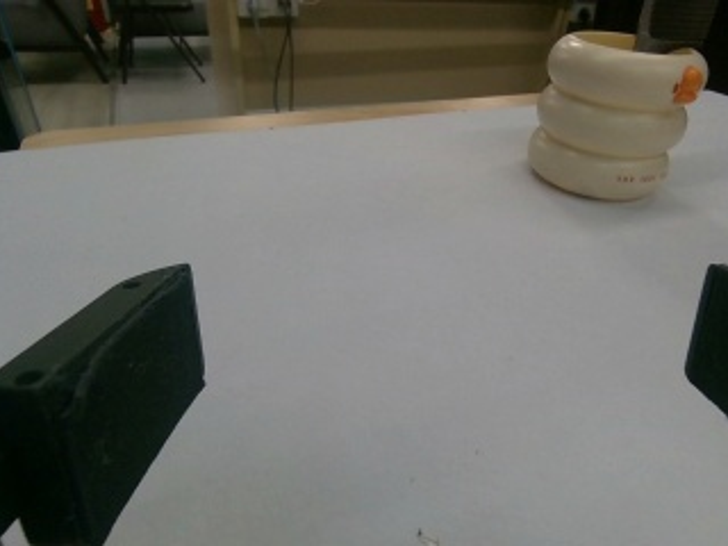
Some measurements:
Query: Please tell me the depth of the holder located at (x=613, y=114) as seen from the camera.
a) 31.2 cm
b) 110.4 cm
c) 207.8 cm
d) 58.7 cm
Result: a
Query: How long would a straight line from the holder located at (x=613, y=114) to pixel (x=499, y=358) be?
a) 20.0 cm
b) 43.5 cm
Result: a
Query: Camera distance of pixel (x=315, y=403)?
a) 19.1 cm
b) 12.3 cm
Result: a
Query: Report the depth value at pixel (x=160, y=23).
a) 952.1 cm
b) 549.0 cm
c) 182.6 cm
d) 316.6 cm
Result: d
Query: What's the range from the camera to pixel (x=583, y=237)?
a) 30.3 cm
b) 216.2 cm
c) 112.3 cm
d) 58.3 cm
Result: a
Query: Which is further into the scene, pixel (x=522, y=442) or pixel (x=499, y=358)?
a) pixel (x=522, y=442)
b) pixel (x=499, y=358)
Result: b
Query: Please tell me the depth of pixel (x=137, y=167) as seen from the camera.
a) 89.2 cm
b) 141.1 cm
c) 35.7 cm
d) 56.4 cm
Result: c
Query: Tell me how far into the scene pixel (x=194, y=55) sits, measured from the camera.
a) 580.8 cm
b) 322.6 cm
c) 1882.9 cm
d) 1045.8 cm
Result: b
